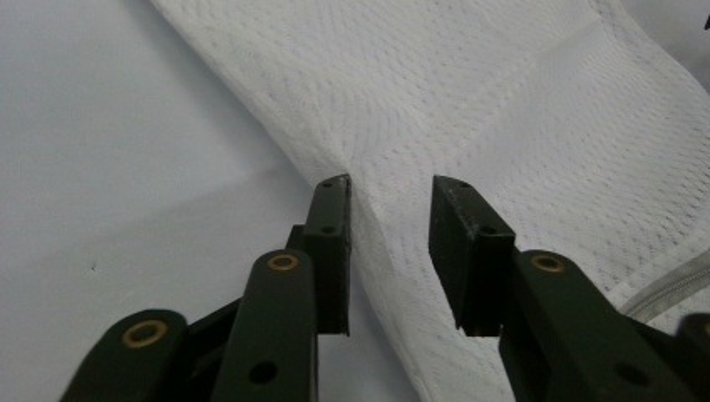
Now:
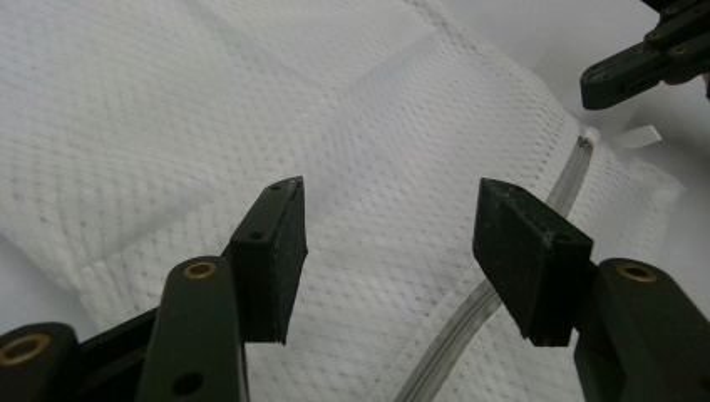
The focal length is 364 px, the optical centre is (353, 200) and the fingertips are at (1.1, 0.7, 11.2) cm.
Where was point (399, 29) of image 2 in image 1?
[571, 8]
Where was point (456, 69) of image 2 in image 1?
[621, 62]
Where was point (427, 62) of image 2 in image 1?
[596, 49]
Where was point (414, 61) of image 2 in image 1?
[584, 45]
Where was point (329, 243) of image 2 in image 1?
[515, 207]
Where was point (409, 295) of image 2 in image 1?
[593, 266]
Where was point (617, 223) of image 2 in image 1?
out of view
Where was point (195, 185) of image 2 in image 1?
[399, 124]
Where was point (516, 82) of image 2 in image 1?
[686, 89]
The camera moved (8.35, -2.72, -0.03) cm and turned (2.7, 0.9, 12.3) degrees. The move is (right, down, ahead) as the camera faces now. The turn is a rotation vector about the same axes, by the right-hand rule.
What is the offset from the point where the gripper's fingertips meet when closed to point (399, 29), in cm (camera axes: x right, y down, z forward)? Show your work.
Match in image 1: (571, 8)
Lens distortion: small
With the camera's turn undone = (571, 8) rotated by (-2.7, -0.9, -12.3) degrees = (516, -9)
Parallax in x = 516 - 399 = 117 px
Pixels from centre = 516 - 353 = 163 px
Depth = (focal length × move right - pixels from centre × move ahead) / parallax = (364 × 8.35 - 163 × (-0.03)) / 117 = (3039.4 - (-4.89)) / 117 = 3044.29 / 117 = 26.0 cm
Right of the camera = (x - centre x) × depth / focal length = (399 - 353) × 26.0 / 364 = 3.3 cm
Down from the camera = (y - centre y) × depth / focal length = (29 - 200) × 26.0 / 364 = -12.2 cm
Offset = (right, down, depth) - fingertips = (3.3, -12.2, 26.0) - (1.1, 0.7, 11.2) = (2.2, -12.9, 14.8) cm
If I closed now, would that point be between the fingertips? no
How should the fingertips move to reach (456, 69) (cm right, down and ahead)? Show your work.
Match in image 1: (621, 62)
Lens distortion: small
With the camera's turn undone = (621, 62) rotated by (-2.7, -0.9, -12.3) degrees = (575, 31)
Parallax in x = 575 - 456 = 119 px
Pixels from centre = 575 - 353 = 222 px
Depth = (focal length × move right - pixels from centre × move ahead) / parallax = (364 × 8.35 - 222 × (-0.03)) / 119 = (3039.4 - (-6.66)) / 119 = 3046.06 / 119 = 25.6 cm
Right of the camera = (x - centre x) × depth / focal length = (456 - 353) × 25.6 / 364 = 7.2 cm
Down from the camera = (y - centre y) × depth / focal length = (69 - 200) × 25.6 / 364 = -9.2 cm
Offset = (right, down, depth) - fingertips = (7.2, -9.2, 25.6) - (1.1, 0.7, 11.2) = (6.1, -9.9, 14.4) cm
If I closed now, would that point be between the fingertips? no
